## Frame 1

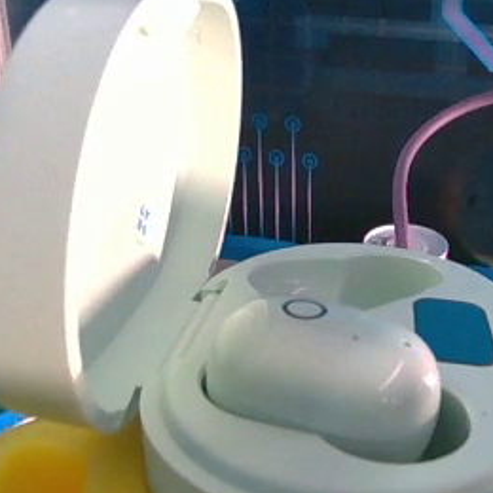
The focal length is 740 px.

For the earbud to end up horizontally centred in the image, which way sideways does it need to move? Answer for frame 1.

left

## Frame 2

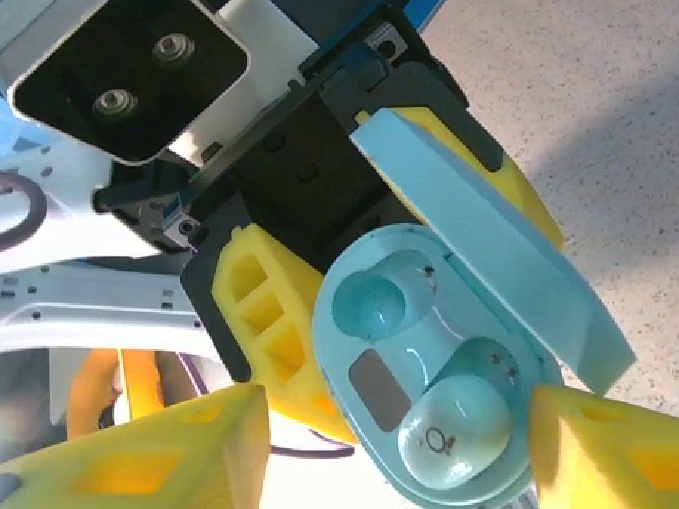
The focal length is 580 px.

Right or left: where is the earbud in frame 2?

right

